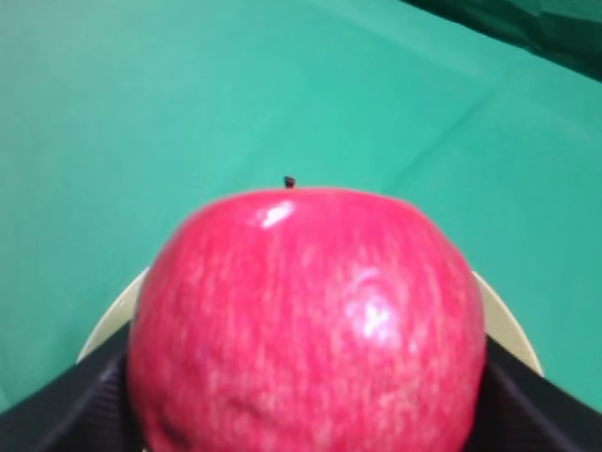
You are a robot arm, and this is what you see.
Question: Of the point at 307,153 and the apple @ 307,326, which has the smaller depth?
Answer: The apple @ 307,326 is the nearer one.

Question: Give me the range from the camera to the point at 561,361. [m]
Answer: About 0.224 m.

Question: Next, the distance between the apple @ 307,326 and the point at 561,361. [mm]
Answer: ~202 mm

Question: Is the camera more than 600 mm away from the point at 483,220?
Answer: no

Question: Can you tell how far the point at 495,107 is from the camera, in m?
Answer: It's roughly 0.341 m from the lens.

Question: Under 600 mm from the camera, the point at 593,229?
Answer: yes

